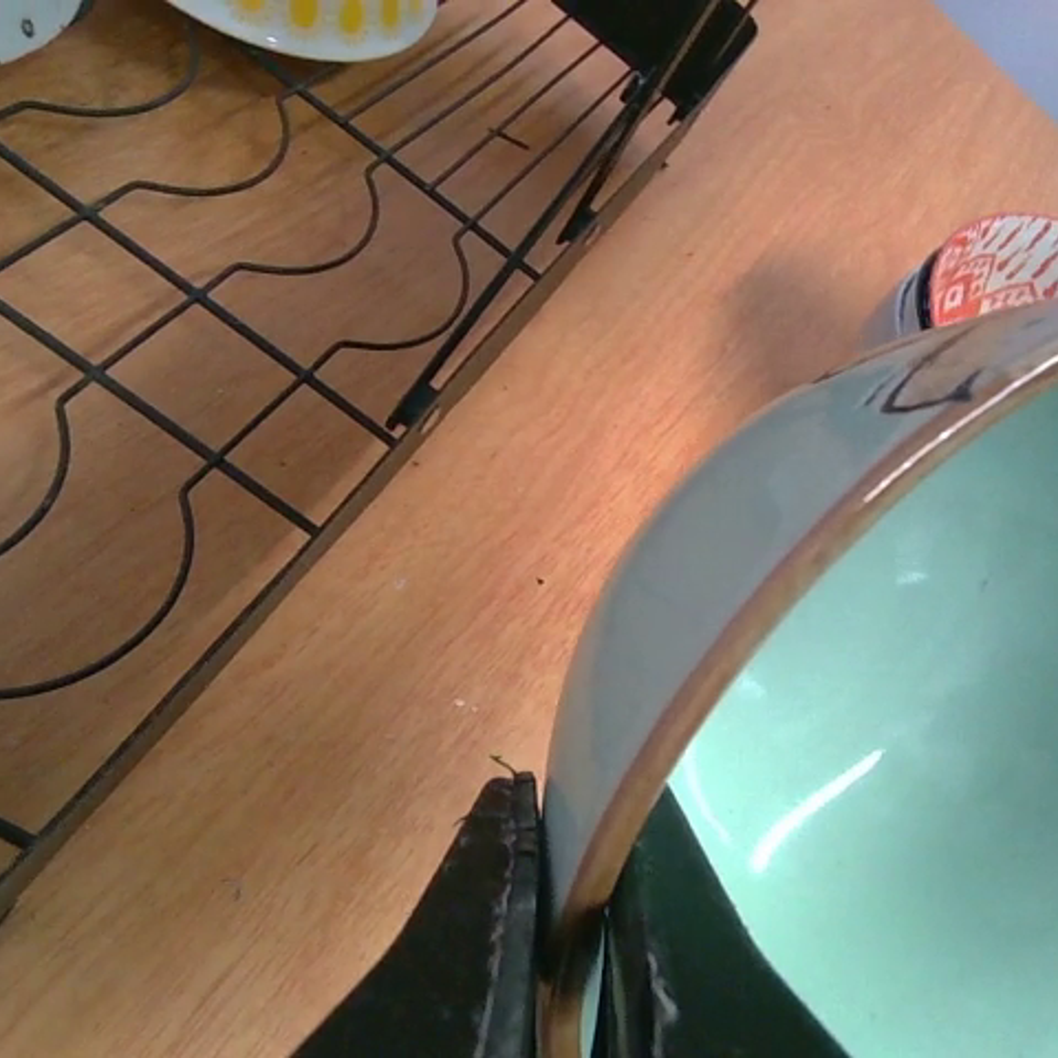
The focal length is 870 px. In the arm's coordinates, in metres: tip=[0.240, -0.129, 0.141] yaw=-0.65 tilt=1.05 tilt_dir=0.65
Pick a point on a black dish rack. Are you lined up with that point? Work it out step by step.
Black dish rack: pixel (653, 87)
Spot straight below the gripper: (332, 931)
Gap right in the image ≈ 0.030 m
Gap up in the image ≈ 0.192 m
Image right, in the arm's axes = (cos(yaw), sin(yaw)) = (cos(-0.65), sin(-0.65)) = (0.796, -0.605)
Image up, in the arm's axes = (-sin(yaw), cos(yaw)) = (0.605, 0.796)
Move = gap right * image right + gap up * image up = 0.030 * (0.796, -0.605) + 0.192 * (0.605, 0.796) = (0.140, 0.135) m
Target = tip + move = (0.240, -0.129) + (0.140, 0.135) = (0.380, 0.006) m
Distance to move = sqrt(0.140^2 + 0.135^2) = 0.194 m
Lined up (within 0.02 m)? 0.194 >= 0.02, so no
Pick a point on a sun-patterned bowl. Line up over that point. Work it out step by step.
Sun-patterned bowl: pixel (373, 34)
Spot straight below the gripper: (332, 931)
Gap right in the image ≈ -0.039 m (as if seen from straight overhead; perspective puts the point's pixel right of the landing spot)
Gap up in the image ≈ 0.273 m
Image right, in the arm's axes = (cos(yaw), sin(yaw)) = (cos(-0.65), sin(-0.65)) = (0.796, -0.605)
Image up, in the arm's axes = (-sin(yaw), cos(yaw)) = (0.605, 0.796)
Move = gap right * image right + gap up * image up = -0.039 * (0.796, -0.605) + 0.273 * (0.605, 0.796) = (0.134, 0.241) m
Target = tip + move = (0.240, -0.129) + (0.134, 0.241) = (0.374, 0.112) m
Distance to move = sqrt(0.134^2 + 0.241^2) = 0.276 m
Lined up before the move (within 0.02 m)? 0.276 >= 0.02, so no
